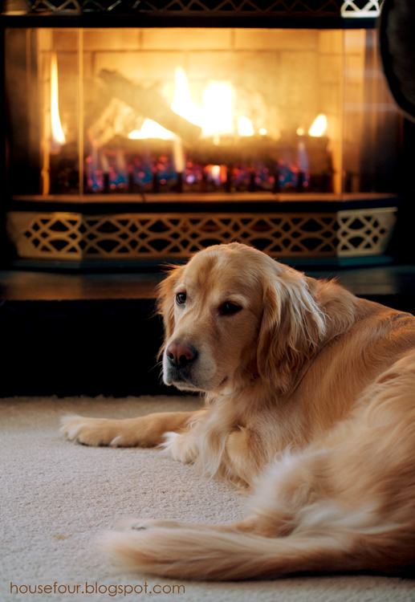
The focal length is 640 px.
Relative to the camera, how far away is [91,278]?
351cm

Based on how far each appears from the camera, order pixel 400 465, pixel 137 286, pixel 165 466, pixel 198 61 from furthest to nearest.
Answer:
pixel 198 61, pixel 137 286, pixel 165 466, pixel 400 465

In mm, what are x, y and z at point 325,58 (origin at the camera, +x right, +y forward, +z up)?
(708, 3842, 1453)

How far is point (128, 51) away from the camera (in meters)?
3.76

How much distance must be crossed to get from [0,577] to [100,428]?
34.4 inches

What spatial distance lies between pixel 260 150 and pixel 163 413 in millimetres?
2123

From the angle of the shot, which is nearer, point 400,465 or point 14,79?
point 400,465

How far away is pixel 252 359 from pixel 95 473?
1.99 feet

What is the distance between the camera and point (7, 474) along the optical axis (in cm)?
197

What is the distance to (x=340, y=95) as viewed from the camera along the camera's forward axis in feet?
12.7

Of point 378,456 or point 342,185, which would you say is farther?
point 342,185

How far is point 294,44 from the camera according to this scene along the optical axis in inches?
150

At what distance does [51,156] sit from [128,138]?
475 mm

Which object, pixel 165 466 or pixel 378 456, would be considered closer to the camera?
pixel 378 456

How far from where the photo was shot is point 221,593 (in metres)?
1.29

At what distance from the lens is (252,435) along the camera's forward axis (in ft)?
6.12

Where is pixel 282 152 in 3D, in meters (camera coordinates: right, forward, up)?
(0.45, 3.88, 0.90)

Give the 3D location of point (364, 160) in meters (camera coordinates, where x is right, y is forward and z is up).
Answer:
(0.99, 4.04, 0.89)

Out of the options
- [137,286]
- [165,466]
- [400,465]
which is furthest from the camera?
[137,286]

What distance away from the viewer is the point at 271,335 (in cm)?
187

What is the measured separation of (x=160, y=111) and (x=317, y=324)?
2353 millimetres

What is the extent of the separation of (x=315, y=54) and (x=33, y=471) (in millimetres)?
2959

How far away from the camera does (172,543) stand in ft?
4.40
